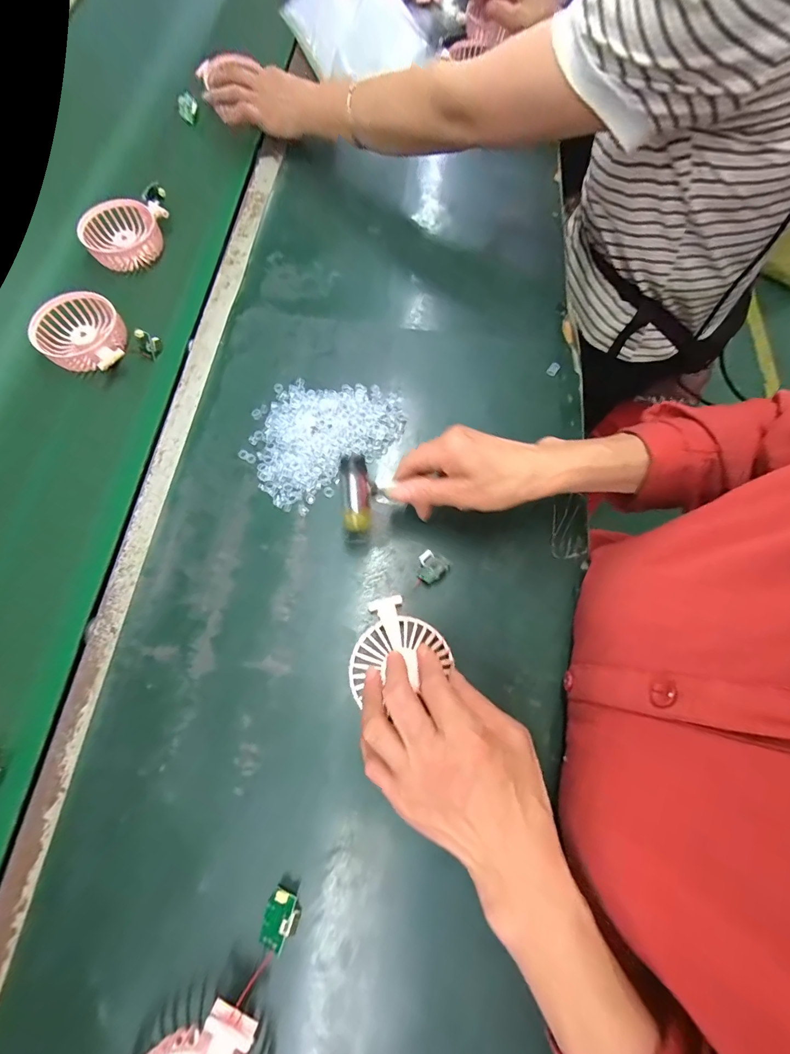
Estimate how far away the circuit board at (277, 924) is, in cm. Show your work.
Endpoints: (290, 890), (267, 951)
Physical size ≈ 4.5 cm
Apparent size = √((290 - 267)² + (951 - 890)²) = 65 px
Focal length ≈ 400 px
Depth = focal length × physical size / apparent size = 400 × 4.5 / 65 = 27.7 cm
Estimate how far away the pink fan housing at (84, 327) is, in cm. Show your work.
Endpoints: (27, 332), (127, 332)
Physical size ≈ 11.1 cm
Apparent size = 127 - 27 = 100 px
Depth = focal length × physical size / apparent size = 400 × 11.1 / 100 = 44.4 cm
